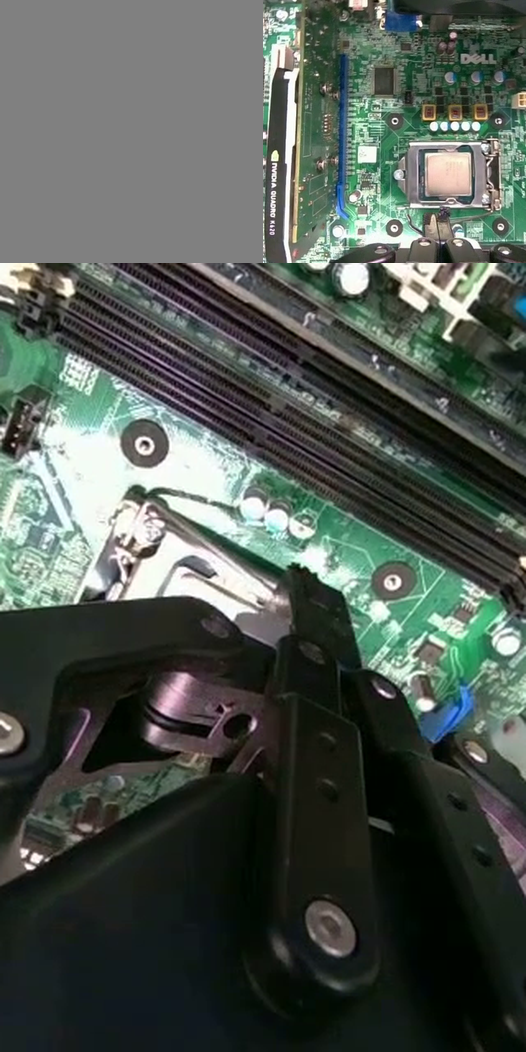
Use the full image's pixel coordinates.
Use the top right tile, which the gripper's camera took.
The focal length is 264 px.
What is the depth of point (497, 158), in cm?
18.9
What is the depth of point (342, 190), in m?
0.174
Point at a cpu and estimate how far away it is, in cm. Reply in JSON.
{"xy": [448, 174], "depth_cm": 18.2}
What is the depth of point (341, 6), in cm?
18.4
